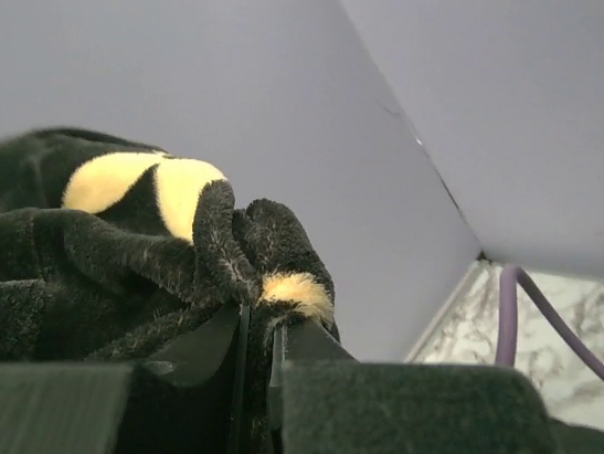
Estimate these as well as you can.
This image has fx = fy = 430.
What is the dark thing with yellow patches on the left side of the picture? A piece of fuzzy fabric
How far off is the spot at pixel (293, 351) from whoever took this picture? about 81 mm
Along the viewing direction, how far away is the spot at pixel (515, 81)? about 667 mm
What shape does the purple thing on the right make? It bends into a curved loop, like an upside-down U.
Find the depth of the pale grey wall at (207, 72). about 678 mm
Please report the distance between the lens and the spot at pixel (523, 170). about 768 mm
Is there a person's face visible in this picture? No, there is no face in view.
